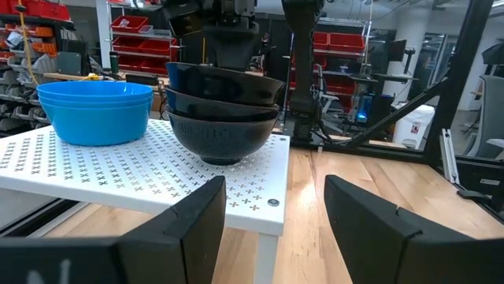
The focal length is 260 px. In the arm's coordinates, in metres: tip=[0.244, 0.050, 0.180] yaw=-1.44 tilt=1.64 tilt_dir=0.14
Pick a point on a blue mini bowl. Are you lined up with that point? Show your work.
Blue mini bowl: at (107, 105)
Going straight down, the gripper lands: below the picture
Gap right in the picture ~ -0.165 m
Gap up in the picture ~ 0.164 m
Picture right, in the arm's axes = (cos(yaw), sin(yaw)) = (cos(-1.44), sin(-1.44)) = (0.130, -0.991)
Picture up, in the arm's axes = (-sin(yaw), cos(yaw)) = (0.991, 0.130)
Move = gap right * picture right + gap up * picture up = -0.165 * (0.130, -0.991) + 0.164 * (0.991, 0.130) = (0.141, 0.185) m
New position = tip + move = (0.244, 0.050) + (0.141, 0.185) = (0.385, 0.235) m
Length of the move = sqrt(0.141**2 + 0.185**2) = 0.233 m
Lined up (within 0.02 m)? 0.233 >= 0.02, so no
